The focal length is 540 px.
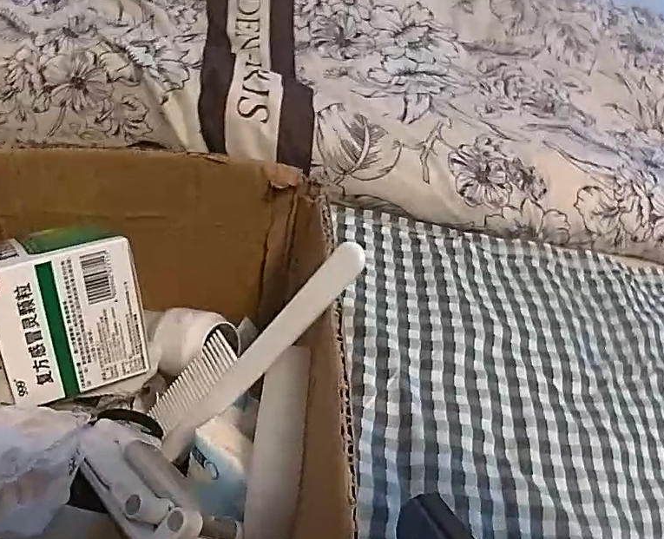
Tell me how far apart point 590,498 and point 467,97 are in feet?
1.647

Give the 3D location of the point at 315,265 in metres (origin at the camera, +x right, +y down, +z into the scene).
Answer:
(-0.008, -0.002, 0.272)

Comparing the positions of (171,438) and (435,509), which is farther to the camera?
(171,438)

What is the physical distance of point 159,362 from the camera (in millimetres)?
297

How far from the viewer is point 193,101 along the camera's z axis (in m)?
0.534

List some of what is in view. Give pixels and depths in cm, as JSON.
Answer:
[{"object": "cardboard box", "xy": [42, 444], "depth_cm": 17.5}, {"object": "medicine carton", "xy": [68, 323], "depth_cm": 23.9}]

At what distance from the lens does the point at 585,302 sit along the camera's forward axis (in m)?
0.512

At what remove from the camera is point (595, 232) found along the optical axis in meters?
0.573

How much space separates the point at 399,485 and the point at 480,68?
61.5 centimetres

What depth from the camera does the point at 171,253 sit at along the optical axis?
335mm

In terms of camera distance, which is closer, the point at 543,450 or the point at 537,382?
the point at 543,450

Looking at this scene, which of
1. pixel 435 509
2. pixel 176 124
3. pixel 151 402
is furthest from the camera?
pixel 176 124

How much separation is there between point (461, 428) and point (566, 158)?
37.1cm

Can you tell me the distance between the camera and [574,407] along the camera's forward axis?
0.397m

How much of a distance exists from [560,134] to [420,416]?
16.80 inches

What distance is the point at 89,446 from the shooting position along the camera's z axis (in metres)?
0.222

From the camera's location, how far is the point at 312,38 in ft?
2.359

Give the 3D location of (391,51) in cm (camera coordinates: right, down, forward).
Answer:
(10.1, -31.0, 72.6)
